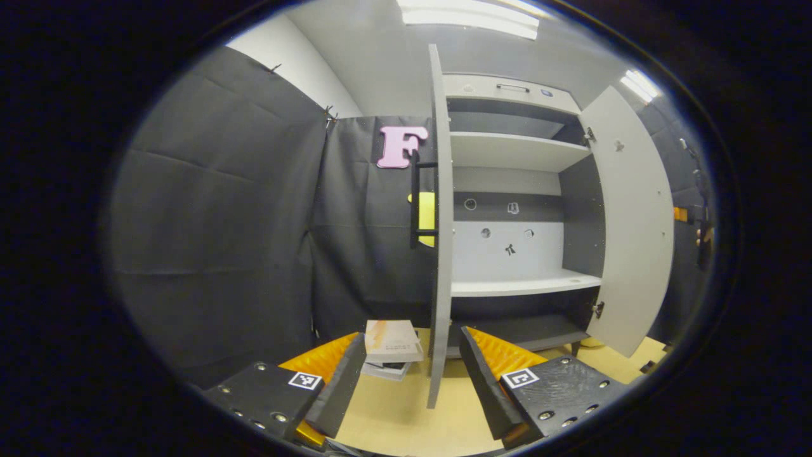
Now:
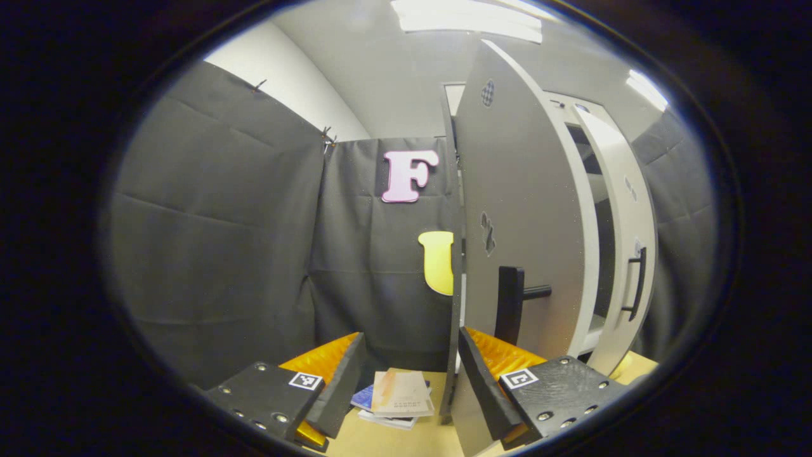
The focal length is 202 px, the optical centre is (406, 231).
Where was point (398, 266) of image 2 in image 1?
[390, 221]
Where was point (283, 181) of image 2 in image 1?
[291, 148]
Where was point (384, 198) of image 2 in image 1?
[379, 164]
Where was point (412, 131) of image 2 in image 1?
[404, 110]
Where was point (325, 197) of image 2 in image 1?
[326, 164]
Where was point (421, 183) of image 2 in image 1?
[412, 152]
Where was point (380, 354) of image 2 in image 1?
[372, 305]
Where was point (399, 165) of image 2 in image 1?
[393, 138]
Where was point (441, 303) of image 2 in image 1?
[427, 254]
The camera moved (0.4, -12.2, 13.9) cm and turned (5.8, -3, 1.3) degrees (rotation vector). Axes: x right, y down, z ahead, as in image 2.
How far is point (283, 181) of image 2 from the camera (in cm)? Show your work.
In image 1: (291, 148)
Lens distortion: too large to triangulate
Depth ≈ 77.1 cm
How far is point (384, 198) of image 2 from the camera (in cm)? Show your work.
In image 1: (379, 164)
Lens distortion: too large to triangulate
Depth ≈ 95.7 cm
